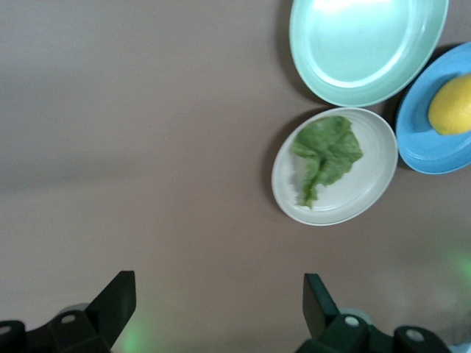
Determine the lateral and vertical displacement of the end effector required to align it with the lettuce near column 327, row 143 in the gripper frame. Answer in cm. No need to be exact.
The sideways and vertical offset from the gripper's axis to the lettuce near column 327, row 143 is 14 centimeters to the right and 9 centimeters up.
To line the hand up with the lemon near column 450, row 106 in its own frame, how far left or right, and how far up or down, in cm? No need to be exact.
The sideways and vertical offset from the gripper's axis to the lemon near column 450, row 106 is 30 centimeters to the right and 14 centimeters up.
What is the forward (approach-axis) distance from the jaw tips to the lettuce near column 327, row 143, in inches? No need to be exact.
10 inches in the pointing direction.
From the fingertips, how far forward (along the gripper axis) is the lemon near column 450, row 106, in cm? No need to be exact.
I'd say 23 centimeters.
